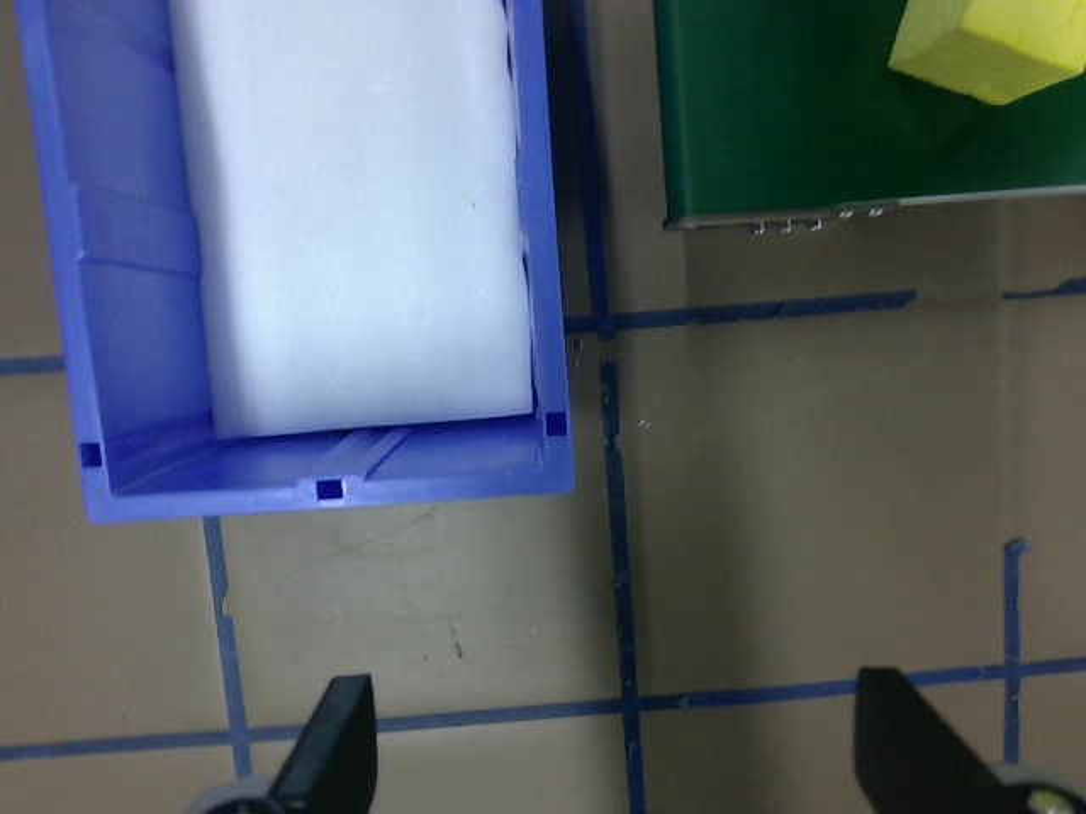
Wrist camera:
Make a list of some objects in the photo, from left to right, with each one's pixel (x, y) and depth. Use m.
blue plastic bin: [124, 241], 0.347 m
white foam block: [352, 172], 0.415 m
yellow foam cube: [993, 51], 0.337 m

